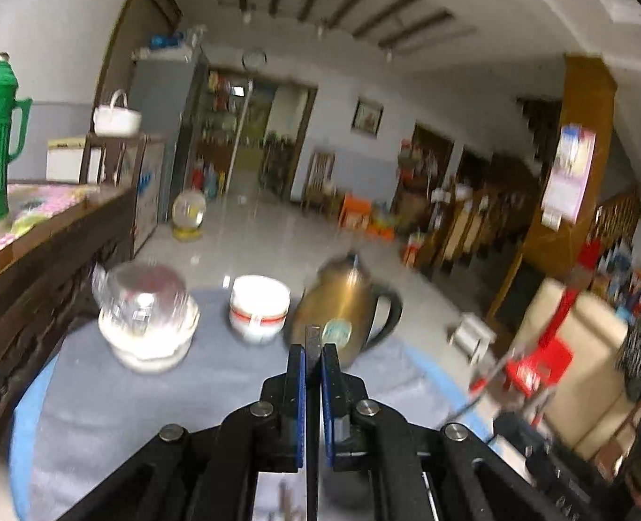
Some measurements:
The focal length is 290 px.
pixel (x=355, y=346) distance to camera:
55.0 cm.
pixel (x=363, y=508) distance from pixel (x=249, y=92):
479.3 cm.
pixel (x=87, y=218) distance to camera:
46.5 cm.
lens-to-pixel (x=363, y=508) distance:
29.0 cm.
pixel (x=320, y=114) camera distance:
419.2 cm.
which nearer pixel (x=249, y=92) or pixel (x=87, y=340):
Pixel (x=87, y=340).
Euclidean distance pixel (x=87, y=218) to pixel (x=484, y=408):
194.0 cm.
